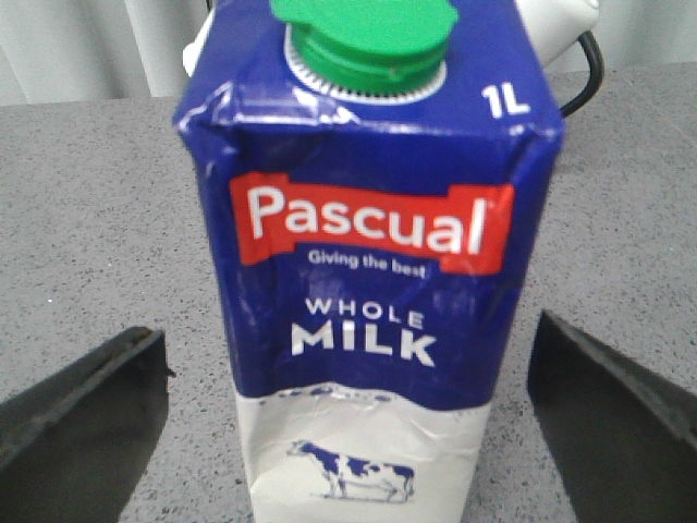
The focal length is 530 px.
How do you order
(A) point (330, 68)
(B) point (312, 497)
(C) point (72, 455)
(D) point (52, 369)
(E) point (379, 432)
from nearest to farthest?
1. (C) point (72, 455)
2. (A) point (330, 68)
3. (E) point (379, 432)
4. (B) point (312, 497)
5. (D) point (52, 369)

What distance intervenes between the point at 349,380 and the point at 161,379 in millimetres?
56

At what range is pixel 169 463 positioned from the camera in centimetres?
24.8

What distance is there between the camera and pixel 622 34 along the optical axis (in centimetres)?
54.9

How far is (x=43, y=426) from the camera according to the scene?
0.215 feet

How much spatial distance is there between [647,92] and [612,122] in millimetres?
75

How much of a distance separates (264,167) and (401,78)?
0.097ft

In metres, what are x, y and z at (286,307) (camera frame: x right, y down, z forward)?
(-0.015, 0.016, 0.124)

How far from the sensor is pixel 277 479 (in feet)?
0.554

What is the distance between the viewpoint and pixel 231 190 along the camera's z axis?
0.101 meters

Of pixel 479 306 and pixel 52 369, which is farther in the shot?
pixel 52 369

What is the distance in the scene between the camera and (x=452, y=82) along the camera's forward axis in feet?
0.333

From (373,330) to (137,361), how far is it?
0.186ft

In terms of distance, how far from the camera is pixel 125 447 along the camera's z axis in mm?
84

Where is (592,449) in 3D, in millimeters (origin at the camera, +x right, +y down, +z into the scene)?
(37, 32, 82)

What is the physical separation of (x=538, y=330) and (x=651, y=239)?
0.299 m

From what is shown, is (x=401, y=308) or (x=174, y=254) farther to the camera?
(x=174, y=254)

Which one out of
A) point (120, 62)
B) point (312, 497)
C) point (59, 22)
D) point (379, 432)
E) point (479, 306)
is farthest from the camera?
point (120, 62)

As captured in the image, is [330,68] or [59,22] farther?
[59,22]

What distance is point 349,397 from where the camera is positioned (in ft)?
0.468

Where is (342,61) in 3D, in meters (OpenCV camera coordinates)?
(-0.001, -0.030, 0.092)

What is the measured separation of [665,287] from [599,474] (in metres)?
0.283

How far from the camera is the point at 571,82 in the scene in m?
0.532
